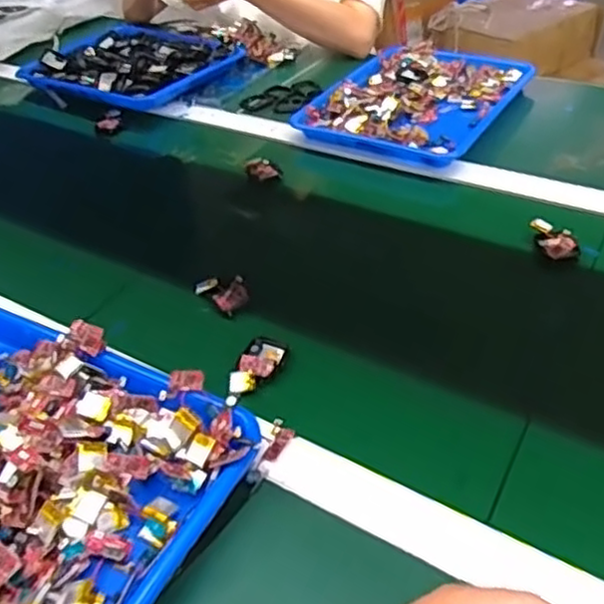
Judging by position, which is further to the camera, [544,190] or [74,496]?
[544,190]

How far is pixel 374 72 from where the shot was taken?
98.4 centimetres

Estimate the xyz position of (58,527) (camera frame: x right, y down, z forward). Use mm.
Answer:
(-157, 140, 485)

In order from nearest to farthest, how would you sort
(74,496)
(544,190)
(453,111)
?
1. (74,496)
2. (544,190)
3. (453,111)

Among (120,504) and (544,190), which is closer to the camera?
(120,504)

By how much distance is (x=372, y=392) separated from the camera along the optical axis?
583 mm

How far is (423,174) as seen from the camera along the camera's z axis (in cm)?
81.8

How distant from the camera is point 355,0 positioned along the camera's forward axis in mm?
1054

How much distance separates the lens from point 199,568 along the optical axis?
0.491 metres

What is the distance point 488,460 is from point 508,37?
209.5 cm

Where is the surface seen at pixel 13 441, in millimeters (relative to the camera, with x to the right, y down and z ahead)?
(-209, 95, 536)

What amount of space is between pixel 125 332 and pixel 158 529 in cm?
22.2

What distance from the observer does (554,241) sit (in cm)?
68.4

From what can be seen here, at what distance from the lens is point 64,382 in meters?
0.584

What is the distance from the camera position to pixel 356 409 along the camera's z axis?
57.1 cm

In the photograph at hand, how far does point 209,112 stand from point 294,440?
0.594m

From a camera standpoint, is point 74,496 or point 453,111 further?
point 453,111

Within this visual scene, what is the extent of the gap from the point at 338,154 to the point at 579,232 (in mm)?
315

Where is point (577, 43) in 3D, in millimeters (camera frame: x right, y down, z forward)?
(954, -900, 2257)

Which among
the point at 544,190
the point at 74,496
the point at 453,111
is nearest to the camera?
the point at 74,496

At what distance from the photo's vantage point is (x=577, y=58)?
228.4cm

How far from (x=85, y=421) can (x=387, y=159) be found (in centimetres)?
47.1

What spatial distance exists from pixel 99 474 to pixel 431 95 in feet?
2.196
